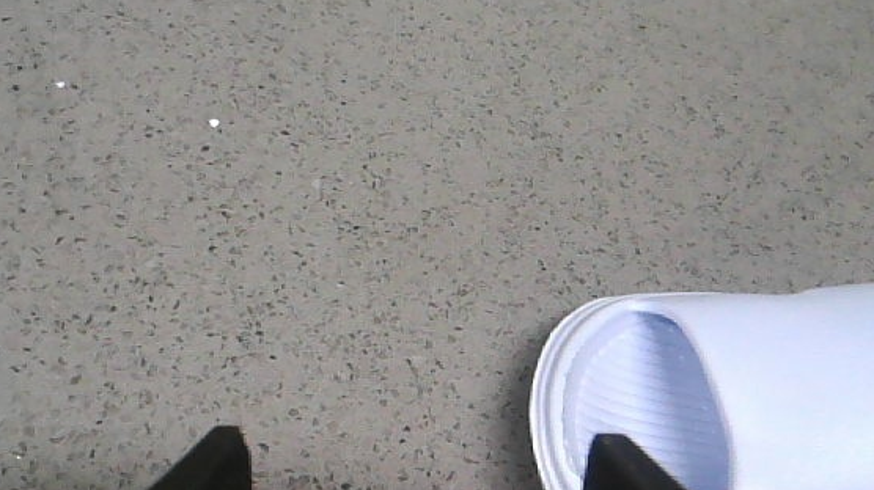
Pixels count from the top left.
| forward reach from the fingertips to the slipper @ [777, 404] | 3.5 inches. |
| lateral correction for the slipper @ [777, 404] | 3.9 inches right. |
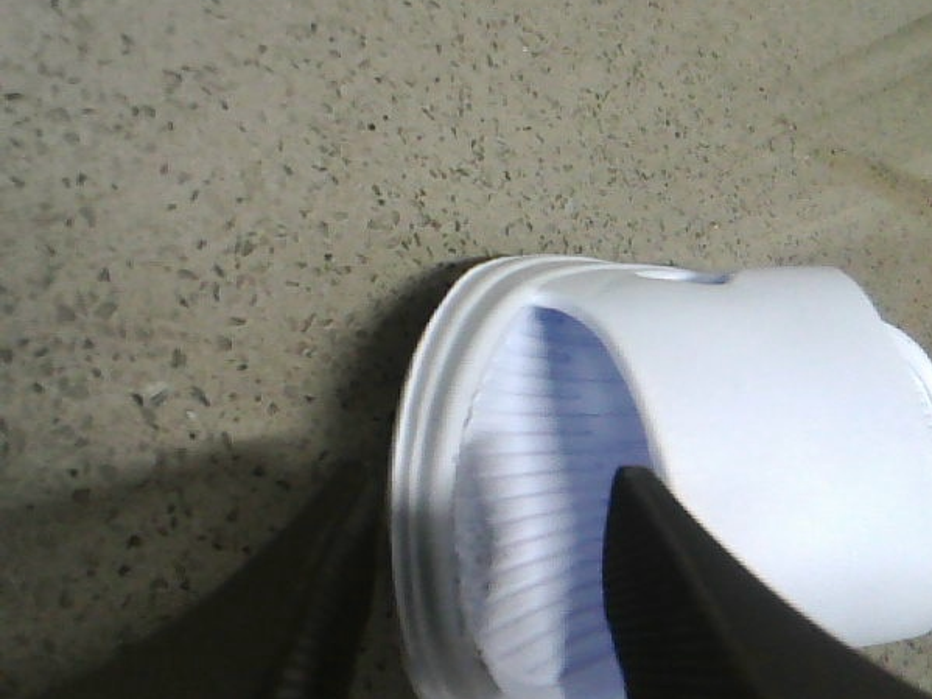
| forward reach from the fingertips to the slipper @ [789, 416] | 1.6 inches. |
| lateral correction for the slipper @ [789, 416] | 2.4 inches right. |
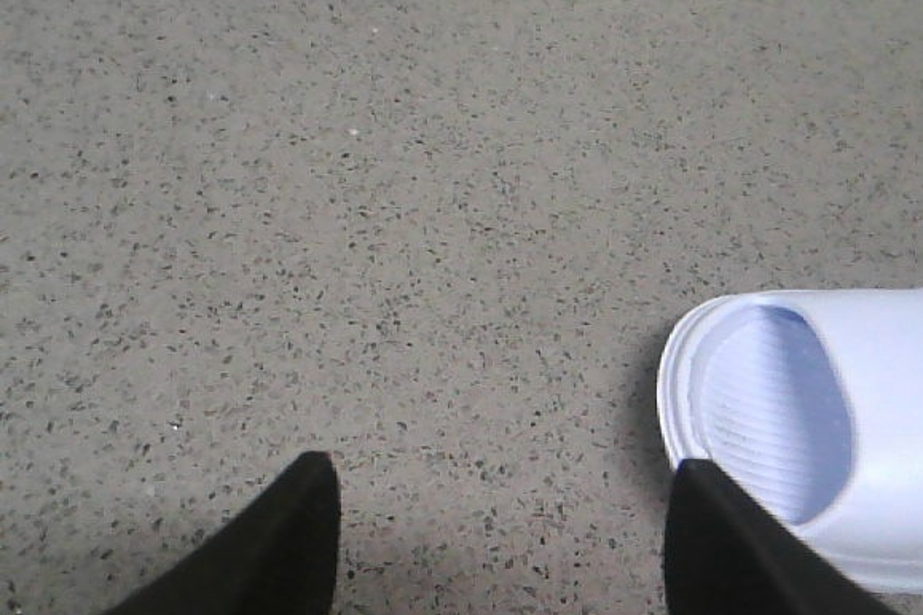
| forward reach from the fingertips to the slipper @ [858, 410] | 3.7 inches. |
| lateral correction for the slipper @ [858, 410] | 3.9 inches right. |
